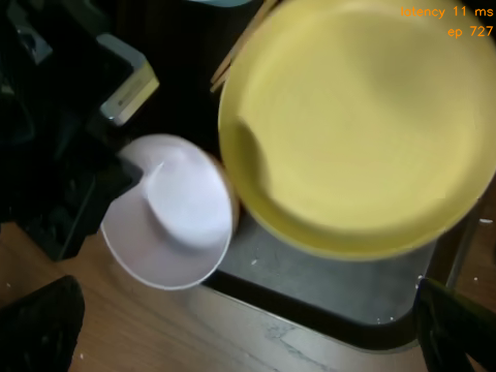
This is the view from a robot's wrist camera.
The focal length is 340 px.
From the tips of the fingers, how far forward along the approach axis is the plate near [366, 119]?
about 16.5 centimeters
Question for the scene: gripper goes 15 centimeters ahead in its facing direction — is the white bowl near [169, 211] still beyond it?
yep
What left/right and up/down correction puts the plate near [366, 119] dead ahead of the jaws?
right: 8.6 centimeters, up: 1.4 centimeters
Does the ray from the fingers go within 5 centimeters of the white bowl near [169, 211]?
nope
